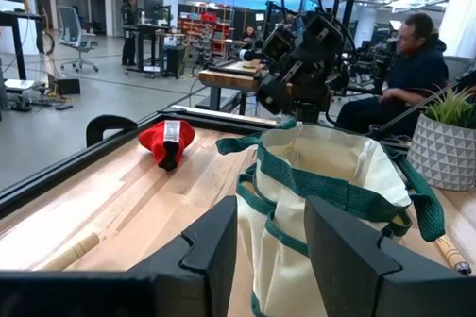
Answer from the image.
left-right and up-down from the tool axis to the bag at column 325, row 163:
9 centimeters to the right, then 8 centimeters down.
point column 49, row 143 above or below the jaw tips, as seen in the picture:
Above.
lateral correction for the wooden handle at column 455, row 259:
Right.
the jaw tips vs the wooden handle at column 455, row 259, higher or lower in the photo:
Higher.
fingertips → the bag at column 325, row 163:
29 centimeters.
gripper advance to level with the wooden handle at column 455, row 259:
22 centimeters.
